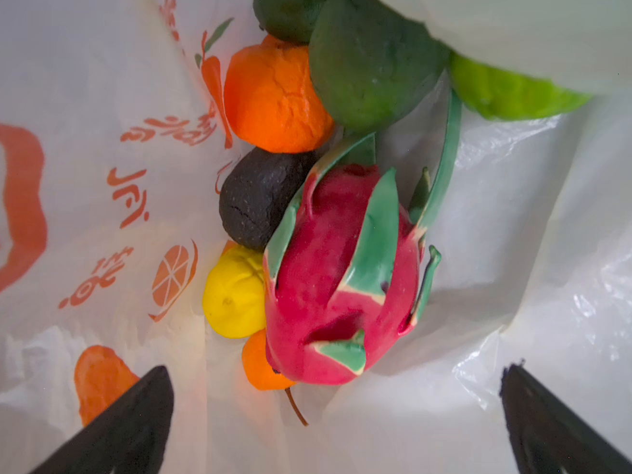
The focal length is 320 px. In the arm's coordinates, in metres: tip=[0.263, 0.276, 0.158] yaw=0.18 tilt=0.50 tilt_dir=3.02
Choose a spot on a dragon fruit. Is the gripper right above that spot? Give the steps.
Dragon fruit: at (346, 301)
Where the gripper would land: (415, 248)
Error right in the image ≈ -0.023 m
Error up in the image ≈ -0.015 m
Image right, in the arm's axes = (cos(yaw), sin(yaw)) = (cos(0.18), sin(0.18)) = (0.984, 0.179)
Image up, in the arm's axes = (-sin(yaw), cos(yaw)) = (-0.179, 0.984)
Move = error right · image right + error up · image up = -0.023 · (0.984, 0.179) + (-0.015) · (-0.179, 0.984) = (-0.020, -0.019) m
New position = tip + move = (0.263, 0.276) + (-0.020, -0.019) = (0.243, 0.257) m
Length of the move = √((-0.020)² + (-0.019)²) = 0.028 m
Lined up (within 0.02 m)? 0.028 ≥ 0.02, so no
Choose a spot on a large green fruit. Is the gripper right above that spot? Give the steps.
Large green fruit: at (291, 13)
Where the gripper would land: (415, 248)
Error right in the image ≈ -0.075 m
Error up in the image ≈ 0.109 m
Image right, in the arm's axes = (cos(yaw), sin(yaw)) = (cos(0.18), sin(0.18)) = (0.984, 0.179)
Image up, in the arm's axes = (-sin(yaw), cos(yaw)) = (-0.179, 0.984)
Move = error right · image right + error up · image up = -0.075 · (0.984, 0.179) + 0.109 · (-0.179, 0.984) = (-0.093, 0.094) m
New position = tip + move = (0.263, 0.276) + (-0.093, 0.094) = (0.170, 0.370) m
Length of the move = √((-0.093)² + 0.094²) = 0.132 m
Lined up (within 0.02 m)? 0.132 ≥ 0.02, so no
